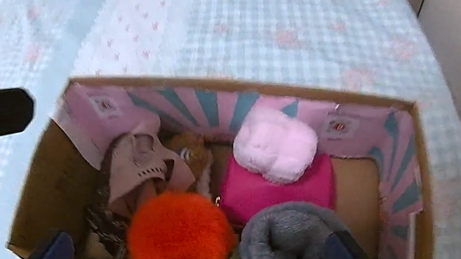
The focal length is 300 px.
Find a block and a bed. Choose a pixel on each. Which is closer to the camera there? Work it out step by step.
Block: pixel (269, 192), depth ~ 22.0 cm
Bed: pixel (243, 10), depth ~ 40.3 cm
Comparison: 22.0 < 40.3
Answer: block
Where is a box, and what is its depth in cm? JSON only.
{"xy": [421, 205], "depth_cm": 15.4}
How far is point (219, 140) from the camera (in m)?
0.286
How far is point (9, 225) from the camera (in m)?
0.319
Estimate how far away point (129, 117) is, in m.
0.288
